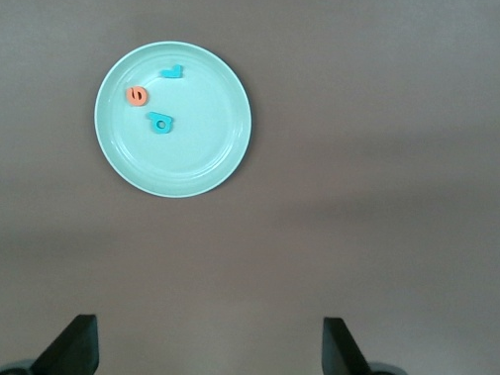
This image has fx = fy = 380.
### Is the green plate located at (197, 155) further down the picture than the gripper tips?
no

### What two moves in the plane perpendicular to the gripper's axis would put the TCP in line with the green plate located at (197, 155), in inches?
left: 1.7 inches / up: 2.3 inches

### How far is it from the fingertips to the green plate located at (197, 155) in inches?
14.8 inches

